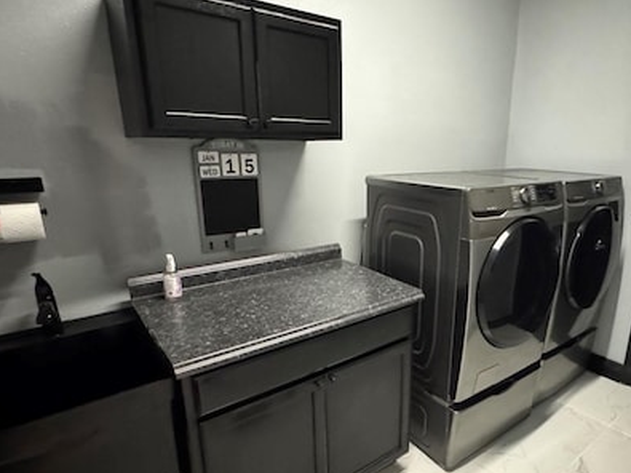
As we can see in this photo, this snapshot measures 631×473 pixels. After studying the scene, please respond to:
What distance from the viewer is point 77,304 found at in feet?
5.30

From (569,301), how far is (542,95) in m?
1.44

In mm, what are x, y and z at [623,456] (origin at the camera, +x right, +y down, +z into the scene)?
(1553, 1106, 1733)

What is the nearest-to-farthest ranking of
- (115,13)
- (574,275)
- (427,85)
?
1. (115,13)
2. (574,275)
3. (427,85)

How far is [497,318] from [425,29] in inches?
63.9

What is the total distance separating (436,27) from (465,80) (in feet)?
1.24

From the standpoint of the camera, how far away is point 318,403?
1.40 meters

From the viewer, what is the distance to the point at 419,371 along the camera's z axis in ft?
6.01

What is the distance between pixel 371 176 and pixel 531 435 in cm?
163

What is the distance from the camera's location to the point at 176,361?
1.15m

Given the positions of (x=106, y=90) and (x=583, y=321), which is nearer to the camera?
(x=106, y=90)

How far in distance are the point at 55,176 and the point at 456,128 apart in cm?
207

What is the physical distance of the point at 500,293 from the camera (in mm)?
1977

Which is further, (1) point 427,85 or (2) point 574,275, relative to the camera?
(1) point 427,85

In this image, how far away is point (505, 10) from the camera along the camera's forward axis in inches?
101

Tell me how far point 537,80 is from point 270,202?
2.03 metres

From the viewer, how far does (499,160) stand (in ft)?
9.22

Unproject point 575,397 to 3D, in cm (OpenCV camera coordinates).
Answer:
(163, 100, 222)

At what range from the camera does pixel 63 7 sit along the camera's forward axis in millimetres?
1490

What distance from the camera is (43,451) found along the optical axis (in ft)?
3.55

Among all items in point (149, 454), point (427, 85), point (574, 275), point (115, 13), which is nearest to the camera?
point (149, 454)

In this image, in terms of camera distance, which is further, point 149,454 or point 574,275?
point 574,275

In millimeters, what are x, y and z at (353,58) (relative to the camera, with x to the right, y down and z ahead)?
(212, -870, 2052)
